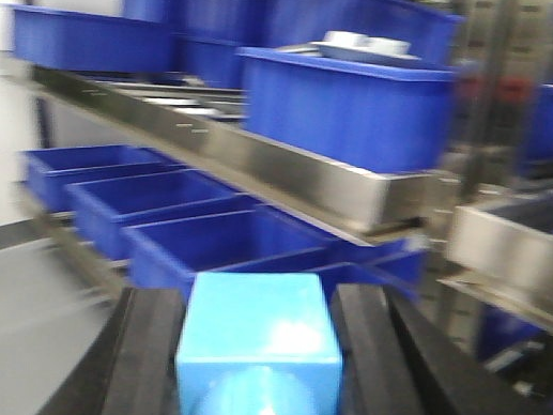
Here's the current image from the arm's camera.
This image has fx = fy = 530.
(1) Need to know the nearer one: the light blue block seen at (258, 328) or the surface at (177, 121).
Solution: the light blue block seen at (258, 328)
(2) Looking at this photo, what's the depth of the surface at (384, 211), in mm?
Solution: about 779 mm
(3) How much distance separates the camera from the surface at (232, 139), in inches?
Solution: about 37.2 in
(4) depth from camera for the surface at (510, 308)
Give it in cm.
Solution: about 69.3 cm
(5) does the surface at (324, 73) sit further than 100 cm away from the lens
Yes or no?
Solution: no
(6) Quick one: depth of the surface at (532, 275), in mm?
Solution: about 651 mm
